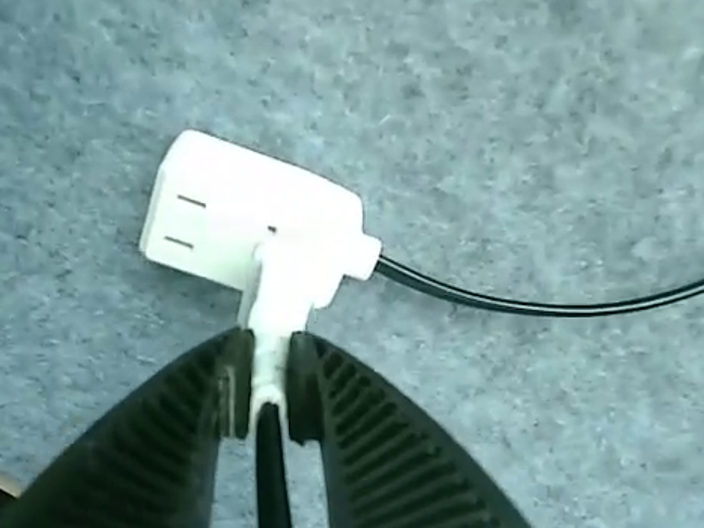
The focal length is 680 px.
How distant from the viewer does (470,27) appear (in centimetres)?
15.3

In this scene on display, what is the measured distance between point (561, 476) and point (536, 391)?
37mm

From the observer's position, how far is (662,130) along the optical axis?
0.17 meters

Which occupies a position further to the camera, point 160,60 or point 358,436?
point 160,60

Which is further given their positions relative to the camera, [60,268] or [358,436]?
[60,268]

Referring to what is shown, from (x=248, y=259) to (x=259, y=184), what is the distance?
0.062ft

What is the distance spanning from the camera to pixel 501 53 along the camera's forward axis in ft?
0.51

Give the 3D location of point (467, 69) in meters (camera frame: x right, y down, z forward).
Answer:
(0.027, -0.045, 0.158)

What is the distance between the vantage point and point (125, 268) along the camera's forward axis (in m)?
0.18

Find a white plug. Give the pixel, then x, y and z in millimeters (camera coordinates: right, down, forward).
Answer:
(312, 257), at (-9, -1, 159)

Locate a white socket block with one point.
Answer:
[212, 218]

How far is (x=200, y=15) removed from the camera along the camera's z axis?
0.493 feet

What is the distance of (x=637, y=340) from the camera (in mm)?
200

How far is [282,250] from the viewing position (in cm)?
15.6

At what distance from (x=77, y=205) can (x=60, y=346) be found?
0.05 m

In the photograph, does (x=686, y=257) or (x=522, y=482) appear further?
(x=522, y=482)

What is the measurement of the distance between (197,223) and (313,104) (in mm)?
40

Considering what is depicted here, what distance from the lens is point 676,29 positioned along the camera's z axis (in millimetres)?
155

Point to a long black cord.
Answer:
(573,306)

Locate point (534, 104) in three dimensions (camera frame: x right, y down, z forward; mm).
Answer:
(44, -38, 163)
